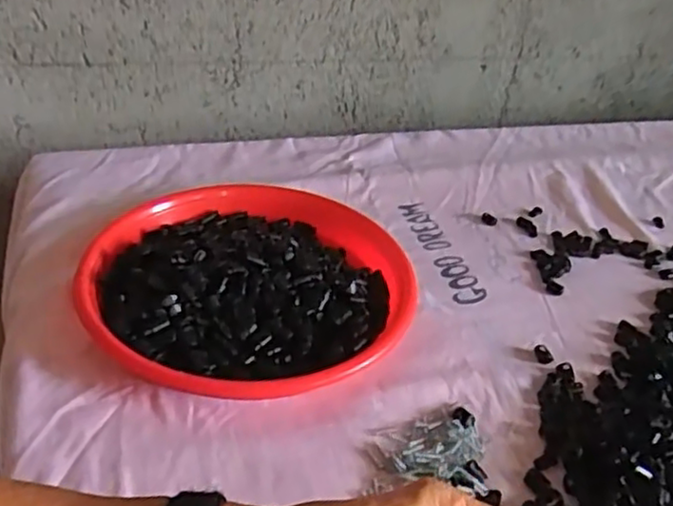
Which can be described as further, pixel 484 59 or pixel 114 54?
pixel 484 59

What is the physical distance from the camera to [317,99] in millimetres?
999

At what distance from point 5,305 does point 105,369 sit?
12.0 cm

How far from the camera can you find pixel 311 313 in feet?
1.68

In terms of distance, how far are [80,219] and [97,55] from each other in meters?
0.34

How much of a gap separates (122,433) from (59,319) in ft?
0.39

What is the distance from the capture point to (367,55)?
982 millimetres

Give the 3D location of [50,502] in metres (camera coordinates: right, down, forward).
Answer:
(-0.118, 0.103, 0.289)

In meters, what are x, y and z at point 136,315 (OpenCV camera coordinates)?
(-0.141, 0.044, 0.492)

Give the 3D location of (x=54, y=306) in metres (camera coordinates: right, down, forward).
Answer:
(-0.214, 0.041, 0.530)

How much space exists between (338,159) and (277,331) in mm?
309

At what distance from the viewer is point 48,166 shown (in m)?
0.70

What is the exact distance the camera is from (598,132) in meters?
0.88

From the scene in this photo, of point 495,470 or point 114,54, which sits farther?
point 114,54

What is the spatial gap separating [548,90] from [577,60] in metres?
0.06

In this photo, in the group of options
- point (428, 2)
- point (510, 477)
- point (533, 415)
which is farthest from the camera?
point (428, 2)

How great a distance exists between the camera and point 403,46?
0.99 m

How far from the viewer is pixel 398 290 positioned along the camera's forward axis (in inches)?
21.84

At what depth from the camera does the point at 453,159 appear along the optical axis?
2.547 ft

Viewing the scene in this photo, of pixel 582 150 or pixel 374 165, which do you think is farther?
pixel 582 150

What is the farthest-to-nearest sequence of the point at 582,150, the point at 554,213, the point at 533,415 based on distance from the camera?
the point at 582,150, the point at 554,213, the point at 533,415

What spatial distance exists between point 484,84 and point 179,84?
467 millimetres

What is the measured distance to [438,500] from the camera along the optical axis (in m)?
0.31
